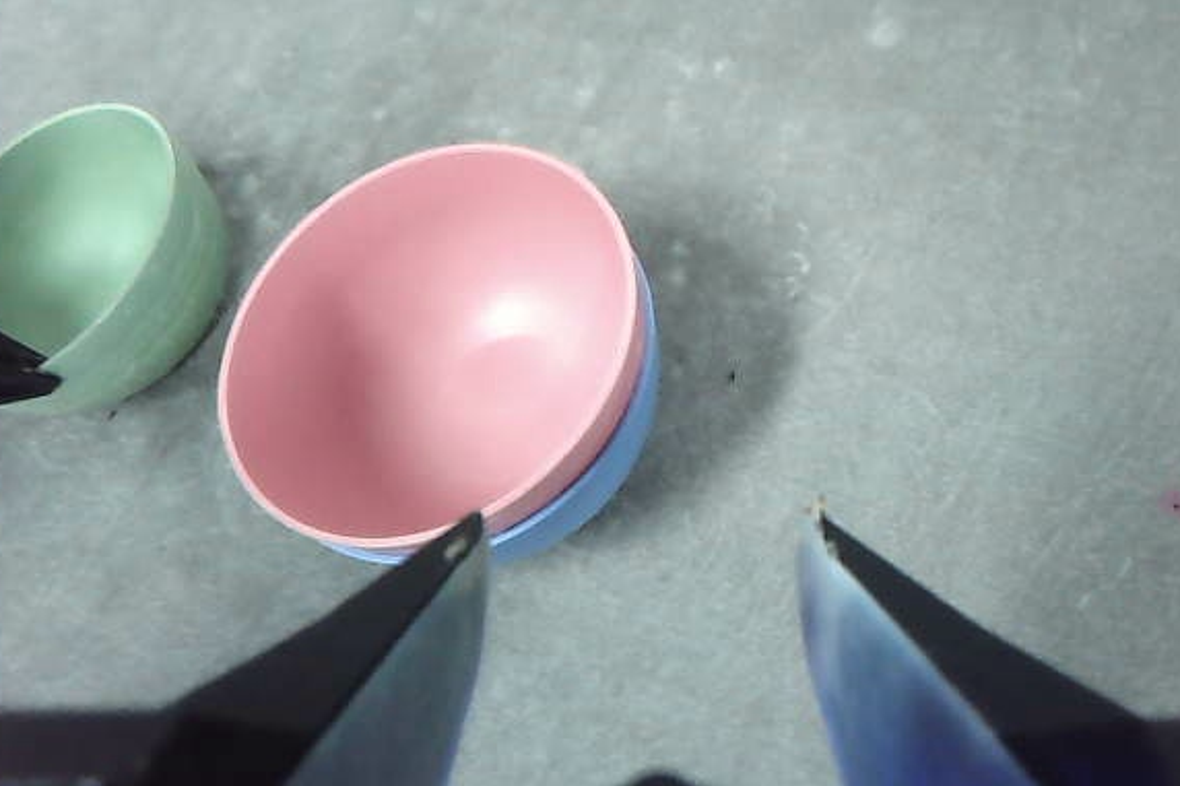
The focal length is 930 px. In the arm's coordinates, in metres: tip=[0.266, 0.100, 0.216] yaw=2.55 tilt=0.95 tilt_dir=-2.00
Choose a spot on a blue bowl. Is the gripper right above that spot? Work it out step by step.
Blue bowl: pixel (603, 477)
Spot straight below the gripper: (779, 764)
Gap right in the picture ~ -0.046 m
Gap up in the picture ~ 0.079 m
Picture right, in the arm's axes = (cos(yaw), sin(yaw)) = (cos(2.55), sin(2.55)) = (-0.830, 0.558)
Picture up, in the arm's axes = (-sin(yaw), cos(yaw)) = (-0.558, -0.830)
Move = gap right * picture right + gap up * picture up = -0.046 * (-0.830, 0.558) + 0.079 * (-0.558, -0.830) = (-0.006, -0.091) m
Target = tip + move = (0.266, 0.100) + (-0.006, -0.091) = (0.260, 0.009) m
Distance to move = sqrt((-0.006)**2 + (-0.091)**2) = 0.091 m
Lined up (within 0.02 m)? 0.091 >= 0.02, so no
